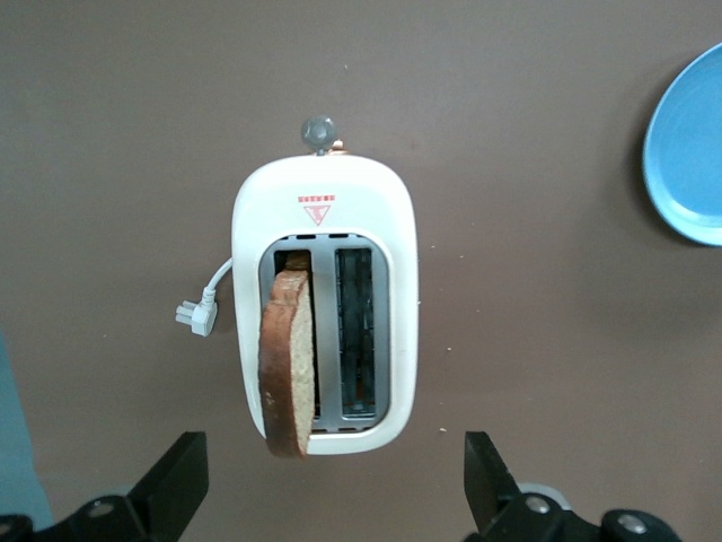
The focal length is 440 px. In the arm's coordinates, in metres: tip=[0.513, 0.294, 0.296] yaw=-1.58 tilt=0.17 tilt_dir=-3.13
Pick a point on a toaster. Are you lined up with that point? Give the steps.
Toaster: pixel (327, 216)
Going straight down, the gripper lands at: (349, 306)
Offset right in the image ≈ -0.013 m
Offset up in the image ≈ 0.067 m
Image right, in the arm's axes = (cos(yaw), sin(yaw)) = (cos(-1.58), sin(-1.58)) = (-0.009, -1.000)
Image up, in the arm's axes = (-sin(yaw), cos(yaw)) = (1.000, -0.009)
Move = offset right × image right + offset up × image up = -0.013 × (-0.009, -1.000) + 0.067 × (1.000, -0.009) = (0.067, 0.012) m
New position = tip + move = (0.513, 0.294) + (0.067, 0.012) = (0.580, 0.306) m
Length of the move = √(0.067² + 0.012²) = 0.068 m
Lined up (within 0.02 m)? 0.068 ≥ 0.02, so no
